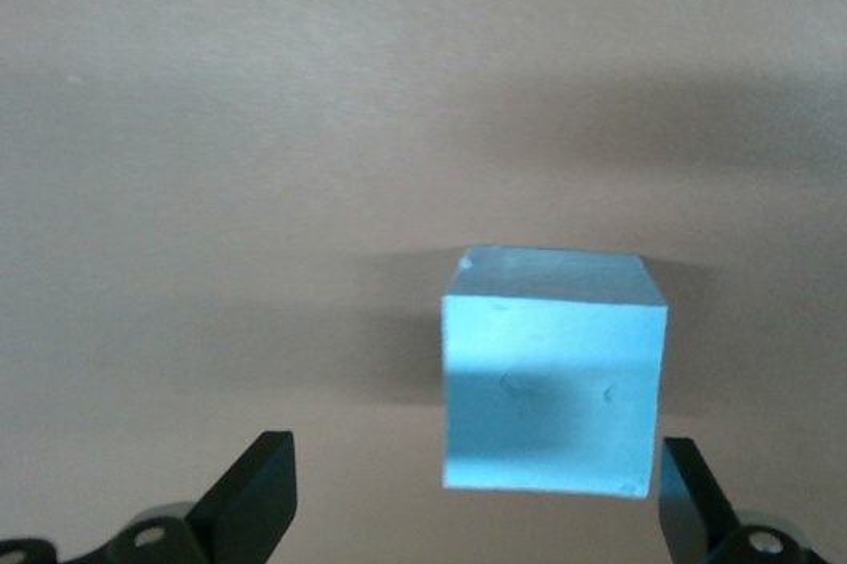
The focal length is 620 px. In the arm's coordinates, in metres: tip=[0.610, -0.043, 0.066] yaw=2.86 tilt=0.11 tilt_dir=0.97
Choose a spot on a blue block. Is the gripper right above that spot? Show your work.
Blue block: at (553, 335)
Spot straight below the gripper: (481, 458)
Gap right in the picture ≈ 0.020 m
Gap up in the picture ≈ 0.036 m
Picture right, in the arm's axes = (cos(yaw), sin(yaw)) = (cos(2.86), sin(2.86)) = (-0.961, 0.278)
Picture up, in the arm's axes = (-sin(yaw), cos(yaw)) = (-0.278, -0.961)
Move = gap right × picture right + gap up × picture up = 0.020 × (-0.961, 0.278) + 0.036 × (-0.278, -0.961) = (-0.029, -0.029) m
Goal = tip + move = (0.610, -0.043) + (-0.029, -0.029) = (0.581, -0.072) m
Distance to move = √((-0.029)² + (-0.029)²) = 0.041 m
Lined up (within 0.02 m)? 0.041 ≥ 0.02, so no
